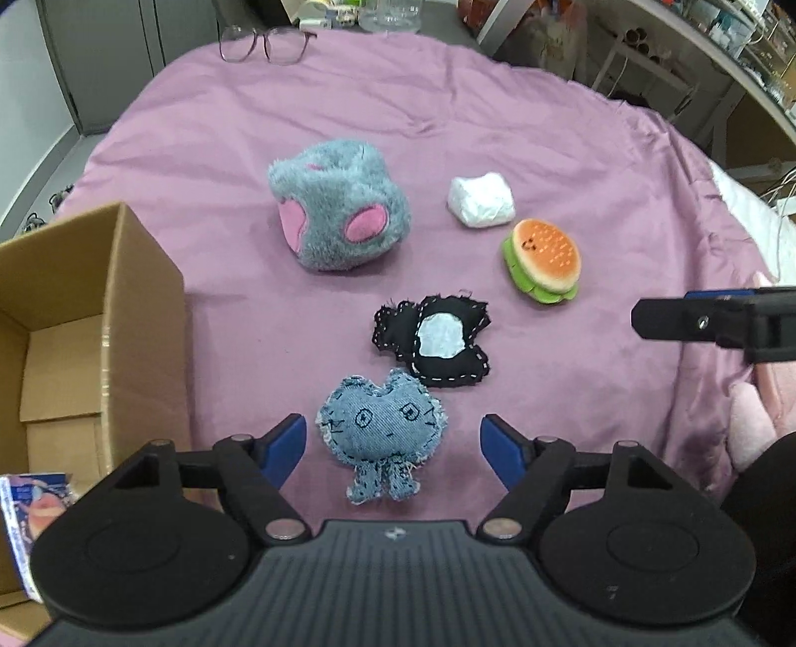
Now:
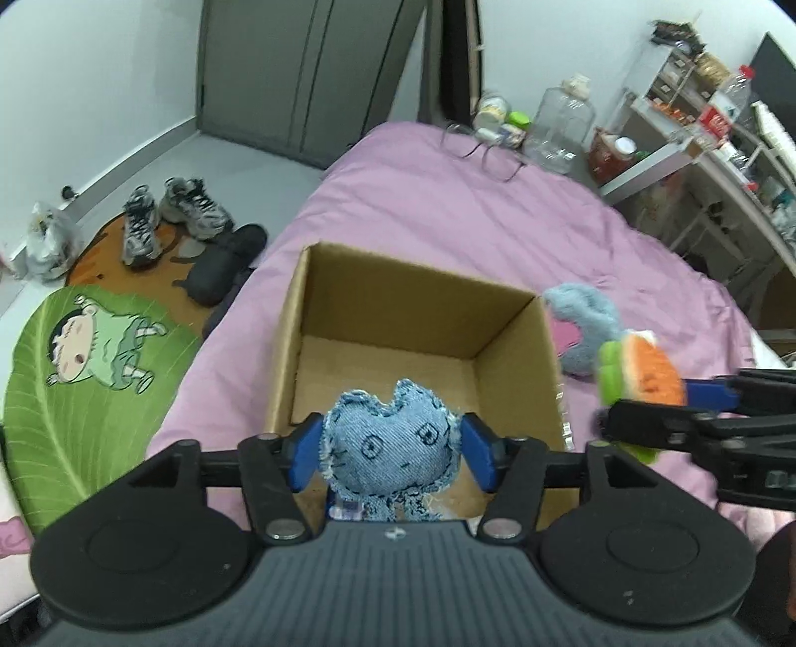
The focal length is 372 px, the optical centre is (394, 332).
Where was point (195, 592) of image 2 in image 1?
on the gripper
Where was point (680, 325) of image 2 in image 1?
[580, 160]
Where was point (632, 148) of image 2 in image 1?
out of view
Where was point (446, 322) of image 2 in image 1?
[90, 277]
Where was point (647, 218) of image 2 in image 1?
[551, 60]
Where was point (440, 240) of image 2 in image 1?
[176, 164]
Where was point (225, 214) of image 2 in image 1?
hidden
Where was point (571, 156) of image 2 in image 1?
[414, 11]
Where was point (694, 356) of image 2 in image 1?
[608, 197]
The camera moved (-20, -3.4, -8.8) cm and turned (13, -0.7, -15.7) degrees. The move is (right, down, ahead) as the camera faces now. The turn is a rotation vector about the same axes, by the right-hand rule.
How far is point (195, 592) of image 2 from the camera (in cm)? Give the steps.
Match in image 1: it moves with the camera, so can't triangulate
Estimated depth ≈ 4.0 cm
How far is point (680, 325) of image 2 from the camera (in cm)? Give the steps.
Match in image 1: (580, 160)
Lens distortion: too large to triangulate
Estimated depth ≈ 44.1 cm
